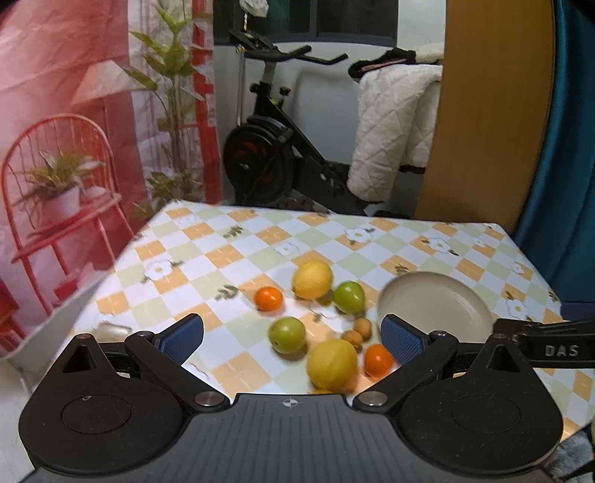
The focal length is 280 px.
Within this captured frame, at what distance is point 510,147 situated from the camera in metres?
0.515

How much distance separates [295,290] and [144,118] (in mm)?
836

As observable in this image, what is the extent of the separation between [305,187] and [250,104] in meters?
0.662

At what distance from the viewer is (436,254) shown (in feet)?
1.663

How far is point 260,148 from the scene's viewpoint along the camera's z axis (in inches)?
51.34

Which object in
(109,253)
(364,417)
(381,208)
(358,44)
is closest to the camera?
(364,417)

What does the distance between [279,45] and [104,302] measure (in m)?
1.496

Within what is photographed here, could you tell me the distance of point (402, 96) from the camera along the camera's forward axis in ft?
2.372

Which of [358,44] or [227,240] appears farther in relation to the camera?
[358,44]

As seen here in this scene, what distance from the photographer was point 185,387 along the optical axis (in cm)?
6.4

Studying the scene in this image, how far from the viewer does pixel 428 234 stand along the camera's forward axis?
56.4cm

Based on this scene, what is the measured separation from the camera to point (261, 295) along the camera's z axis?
0.381 m

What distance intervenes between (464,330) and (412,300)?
99 mm

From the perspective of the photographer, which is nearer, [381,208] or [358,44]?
[358,44]

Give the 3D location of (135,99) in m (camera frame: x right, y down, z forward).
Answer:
(-0.523, -0.515, 0.726)

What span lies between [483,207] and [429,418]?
0.805 metres

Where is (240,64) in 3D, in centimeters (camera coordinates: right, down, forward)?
(-30.5, -112.0, 136.7)

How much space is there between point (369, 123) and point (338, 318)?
72.3 centimetres

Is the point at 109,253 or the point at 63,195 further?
the point at 109,253

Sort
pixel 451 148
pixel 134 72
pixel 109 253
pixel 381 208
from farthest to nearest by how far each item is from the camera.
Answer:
1. pixel 381 208
2. pixel 109 253
3. pixel 134 72
4. pixel 451 148

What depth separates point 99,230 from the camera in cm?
80.1

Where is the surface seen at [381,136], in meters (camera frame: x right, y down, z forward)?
(0.291, -0.372, 0.813)

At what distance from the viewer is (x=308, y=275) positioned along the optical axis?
387 mm
